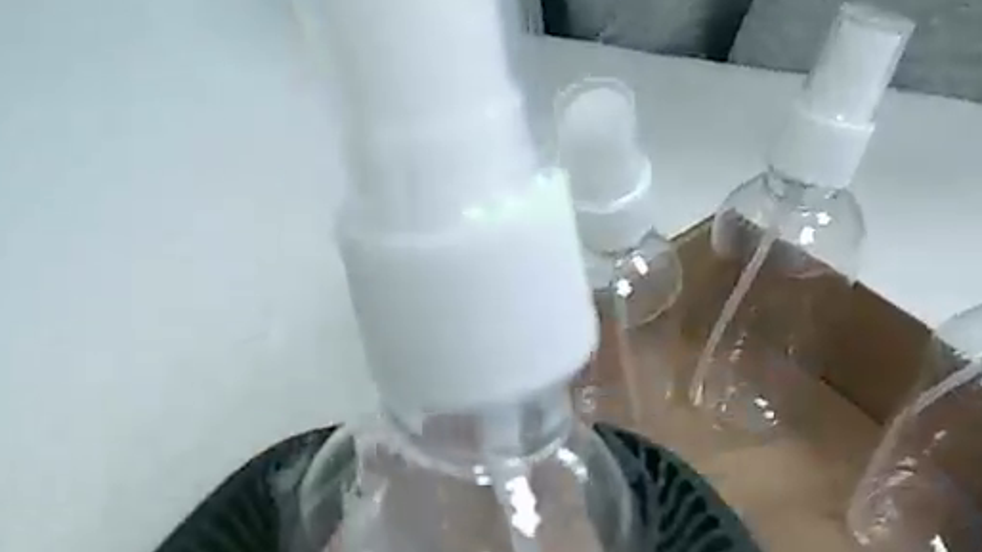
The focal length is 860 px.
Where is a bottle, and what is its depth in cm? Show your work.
Location: (788, 228)
Opposite edges: (725, 200), (863, 231)
Size in the image = √((863 - 725)² + (231 - 200)²) = 141 px
Real size ≈ 3.9 cm
Depth = focal length · real size / size in the image = 860 · 3.9 / 141 = 23.8 cm
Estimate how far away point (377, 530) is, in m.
0.102
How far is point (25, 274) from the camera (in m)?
0.411
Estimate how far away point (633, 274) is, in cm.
22.1
